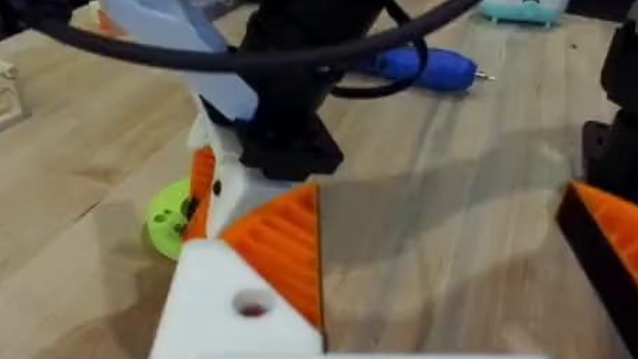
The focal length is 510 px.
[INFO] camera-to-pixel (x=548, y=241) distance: 414 millimeters
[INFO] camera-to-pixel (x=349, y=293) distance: 359 millimeters
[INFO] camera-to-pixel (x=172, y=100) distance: 553 millimeters
